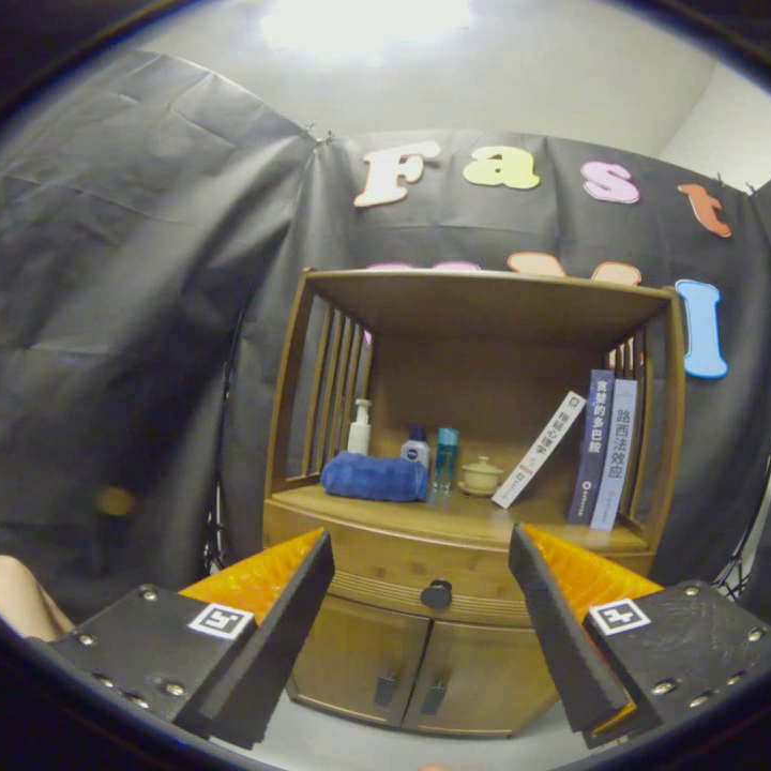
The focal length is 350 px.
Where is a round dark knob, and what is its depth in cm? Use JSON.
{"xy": [439, 592], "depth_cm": 36.7}
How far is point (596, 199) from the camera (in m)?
0.822
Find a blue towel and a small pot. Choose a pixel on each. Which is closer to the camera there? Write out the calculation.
Blue towel: pixel (367, 478), depth ≈ 52.7 cm
Small pot: pixel (482, 474), depth ≈ 63.4 cm
Depths: 52.7 < 63.4
Closer: blue towel
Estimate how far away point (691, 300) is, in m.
0.730
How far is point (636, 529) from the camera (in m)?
0.408
